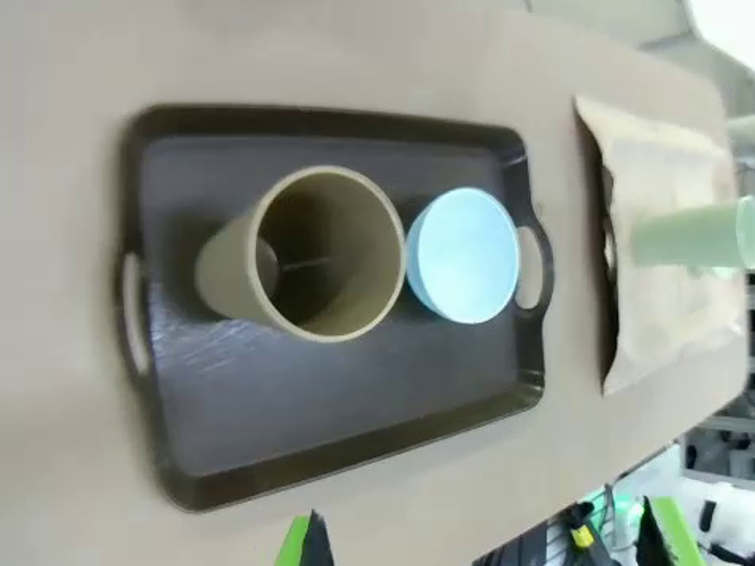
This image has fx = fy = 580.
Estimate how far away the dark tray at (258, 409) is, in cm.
46.2
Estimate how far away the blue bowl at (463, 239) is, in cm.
48.5
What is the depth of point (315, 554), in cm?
12.0
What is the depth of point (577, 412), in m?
0.675
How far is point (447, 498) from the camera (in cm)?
54.9
